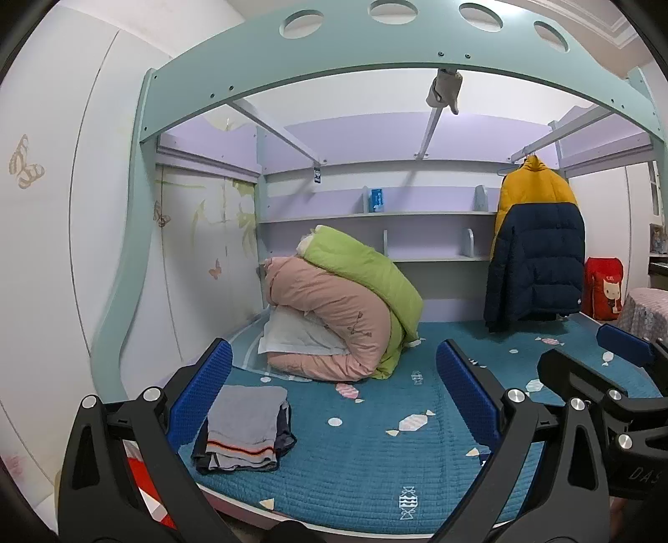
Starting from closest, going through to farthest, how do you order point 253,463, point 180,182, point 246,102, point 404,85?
1. point 253,463
2. point 246,102
3. point 180,182
4. point 404,85

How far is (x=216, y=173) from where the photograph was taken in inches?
41.35

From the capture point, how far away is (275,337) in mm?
944

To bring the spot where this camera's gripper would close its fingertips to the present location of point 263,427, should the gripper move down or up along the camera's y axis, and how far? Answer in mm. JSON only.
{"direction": "down", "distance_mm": 372}

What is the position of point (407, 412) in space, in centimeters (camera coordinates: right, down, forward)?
(23.2, 45.3, 69.6)

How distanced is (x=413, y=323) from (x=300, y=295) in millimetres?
487

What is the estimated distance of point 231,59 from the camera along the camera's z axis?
47.2 cm

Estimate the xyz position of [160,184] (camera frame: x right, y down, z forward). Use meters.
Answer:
(-0.647, -0.315, 0.759)

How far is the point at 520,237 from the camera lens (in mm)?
895

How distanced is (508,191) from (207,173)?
1.36m

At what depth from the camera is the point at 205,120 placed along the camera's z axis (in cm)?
91.2

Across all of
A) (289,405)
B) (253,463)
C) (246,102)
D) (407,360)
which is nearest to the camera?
(253,463)

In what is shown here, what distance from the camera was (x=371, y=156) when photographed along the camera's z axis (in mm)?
1307

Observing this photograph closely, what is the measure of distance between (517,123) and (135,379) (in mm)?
2178

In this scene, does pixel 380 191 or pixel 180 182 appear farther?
pixel 380 191

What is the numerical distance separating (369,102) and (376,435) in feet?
5.19

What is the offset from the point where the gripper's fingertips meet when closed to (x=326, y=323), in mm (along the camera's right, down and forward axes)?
(-29, 168, 816)

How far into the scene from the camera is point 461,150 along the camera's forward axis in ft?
3.87

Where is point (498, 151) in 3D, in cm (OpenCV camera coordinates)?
(92.6, -66.1, 111.6)

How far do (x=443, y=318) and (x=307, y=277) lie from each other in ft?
2.88

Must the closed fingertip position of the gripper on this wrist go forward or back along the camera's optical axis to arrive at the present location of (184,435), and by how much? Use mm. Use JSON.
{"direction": "back", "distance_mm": 66}

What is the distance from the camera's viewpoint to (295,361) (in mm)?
912

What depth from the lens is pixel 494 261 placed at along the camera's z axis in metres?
0.96

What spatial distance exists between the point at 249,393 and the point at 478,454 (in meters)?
0.67

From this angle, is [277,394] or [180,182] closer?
[277,394]

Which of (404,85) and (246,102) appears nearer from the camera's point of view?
(246,102)

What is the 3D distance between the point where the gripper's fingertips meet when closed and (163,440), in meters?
0.10
